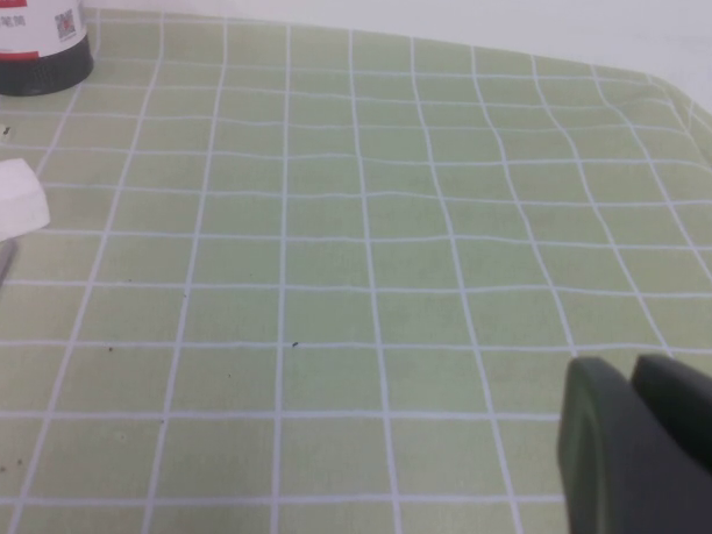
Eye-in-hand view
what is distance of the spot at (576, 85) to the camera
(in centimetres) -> 45.9 centimetres
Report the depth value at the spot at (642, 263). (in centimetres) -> 33.2 centimetres
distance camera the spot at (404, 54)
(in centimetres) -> 46.3 centimetres
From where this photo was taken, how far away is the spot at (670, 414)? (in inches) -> 3.7 inches
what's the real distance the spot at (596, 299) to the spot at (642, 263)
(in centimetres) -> 3.9 centimetres
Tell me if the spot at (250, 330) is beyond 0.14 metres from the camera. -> yes
